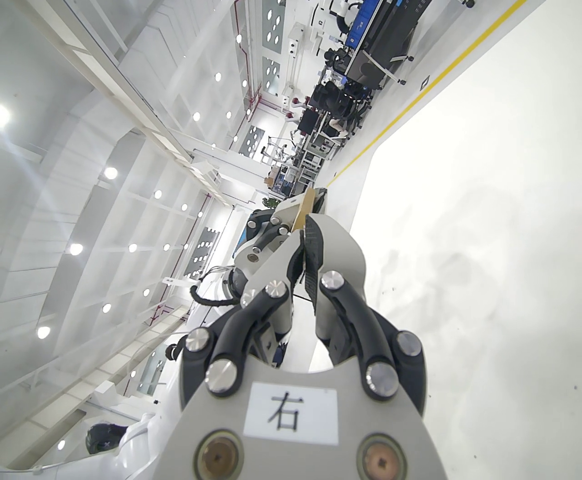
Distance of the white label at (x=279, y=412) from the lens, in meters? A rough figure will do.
0.06
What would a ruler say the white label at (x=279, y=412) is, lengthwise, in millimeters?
24
